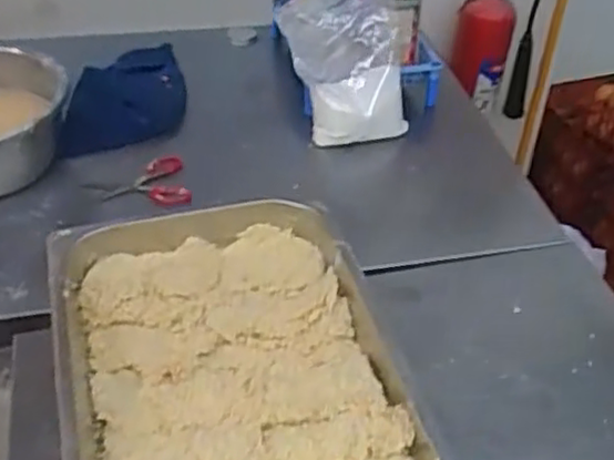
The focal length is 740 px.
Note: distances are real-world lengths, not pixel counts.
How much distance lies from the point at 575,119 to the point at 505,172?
0.78m

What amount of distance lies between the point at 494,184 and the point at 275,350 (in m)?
0.51

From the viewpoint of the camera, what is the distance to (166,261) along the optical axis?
2.932ft

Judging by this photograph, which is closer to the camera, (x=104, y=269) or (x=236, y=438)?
(x=236, y=438)

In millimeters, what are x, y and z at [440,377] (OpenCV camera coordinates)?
(150, 166, 813)

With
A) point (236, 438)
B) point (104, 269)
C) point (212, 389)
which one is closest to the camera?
point (236, 438)

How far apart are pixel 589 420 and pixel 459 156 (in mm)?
507

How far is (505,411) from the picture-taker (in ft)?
2.55

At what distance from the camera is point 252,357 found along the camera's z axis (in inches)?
30.78

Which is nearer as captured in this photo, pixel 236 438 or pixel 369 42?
pixel 236 438

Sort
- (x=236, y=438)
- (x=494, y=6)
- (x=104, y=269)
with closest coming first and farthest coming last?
(x=236, y=438)
(x=104, y=269)
(x=494, y=6)

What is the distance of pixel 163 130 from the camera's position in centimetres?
118.3

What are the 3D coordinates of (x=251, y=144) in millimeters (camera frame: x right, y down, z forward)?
(-93, -143, 1273)

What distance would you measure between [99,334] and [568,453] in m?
0.51

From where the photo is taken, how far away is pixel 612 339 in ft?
2.75

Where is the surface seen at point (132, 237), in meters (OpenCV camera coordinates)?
(-0.206, 0.010, 0.896)

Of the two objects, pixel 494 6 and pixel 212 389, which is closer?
pixel 212 389

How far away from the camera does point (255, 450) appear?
633 millimetres

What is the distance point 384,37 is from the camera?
114.2 centimetres

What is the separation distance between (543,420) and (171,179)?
2.057ft

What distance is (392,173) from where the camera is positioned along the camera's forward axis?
113.4cm

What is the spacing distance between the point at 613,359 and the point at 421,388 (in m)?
0.23

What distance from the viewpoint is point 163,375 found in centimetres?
76.7
